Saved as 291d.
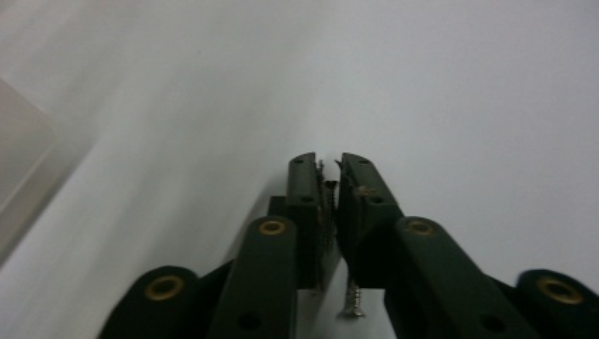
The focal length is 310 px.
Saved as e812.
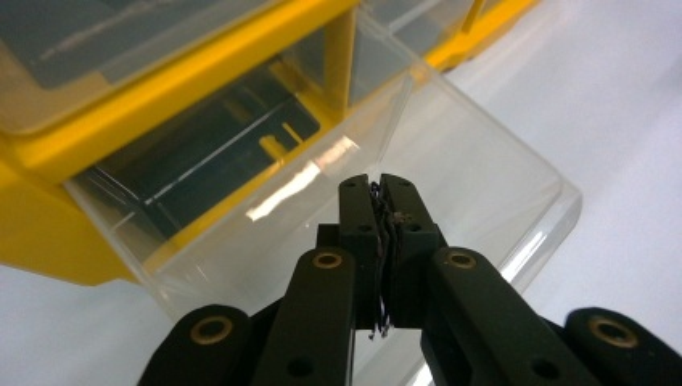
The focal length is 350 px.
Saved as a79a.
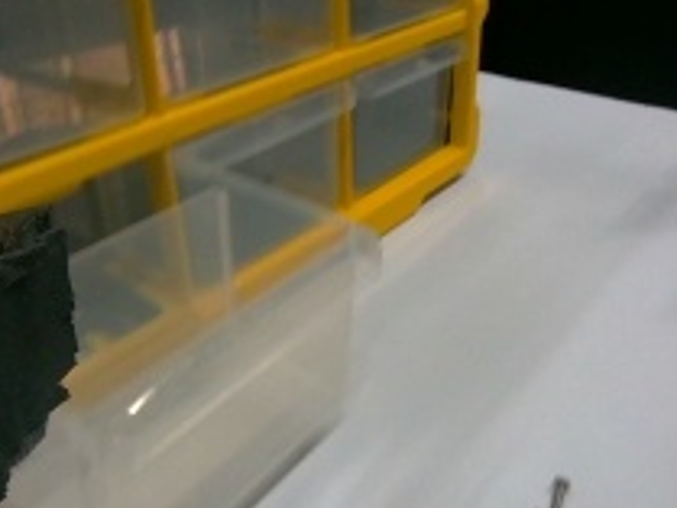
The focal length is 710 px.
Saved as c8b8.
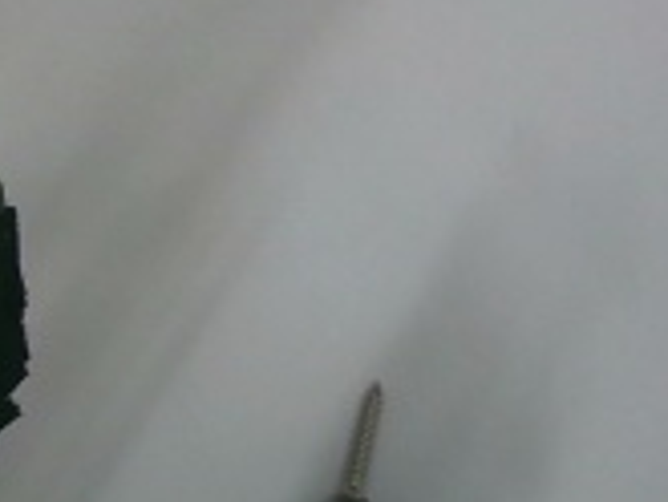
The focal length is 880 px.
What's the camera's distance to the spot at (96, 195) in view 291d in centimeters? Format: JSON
{"value_cm": 10.6}
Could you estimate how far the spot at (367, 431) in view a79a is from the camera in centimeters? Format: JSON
{"value_cm": 30.0}
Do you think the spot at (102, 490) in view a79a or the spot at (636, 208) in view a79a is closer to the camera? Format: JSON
{"value": "spot at (102, 490) in view a79a"}
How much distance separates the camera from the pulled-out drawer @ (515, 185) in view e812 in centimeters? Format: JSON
{"value_cm": 13.1}
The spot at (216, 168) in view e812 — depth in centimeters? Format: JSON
{"value_cm": 19.7}
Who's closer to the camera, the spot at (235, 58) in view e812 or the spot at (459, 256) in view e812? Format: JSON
{"value": "spot at (459, 256) in view e812"}
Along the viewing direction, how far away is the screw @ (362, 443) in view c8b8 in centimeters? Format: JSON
{"value_cm": 17.3}
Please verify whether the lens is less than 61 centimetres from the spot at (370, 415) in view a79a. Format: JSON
{"value": true}
